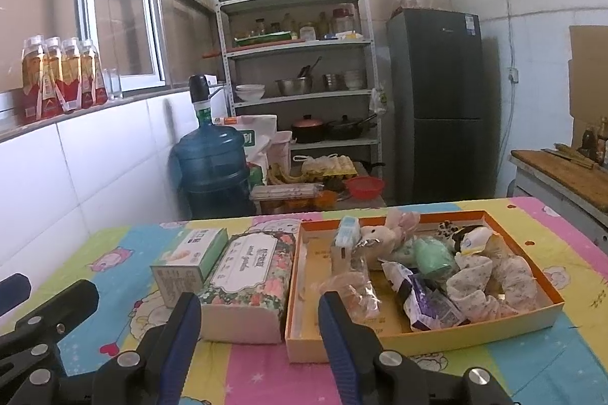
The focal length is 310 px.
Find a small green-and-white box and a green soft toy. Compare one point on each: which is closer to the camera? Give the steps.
Small green-and-white box: at (190, 263), depth: about 33.1 cm
Green soft toy: at (433, 260), depth: about 29.7 cm
Compare the depths: 29.7 < 33.1
Closer to the camera: green soft toy
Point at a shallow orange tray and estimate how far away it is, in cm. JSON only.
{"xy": [468, 330], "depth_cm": 22.1}
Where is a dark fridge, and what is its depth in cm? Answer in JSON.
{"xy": [443, 105], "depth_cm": 166.5}
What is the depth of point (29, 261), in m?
0.45
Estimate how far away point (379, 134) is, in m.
1.96
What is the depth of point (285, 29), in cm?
201.5
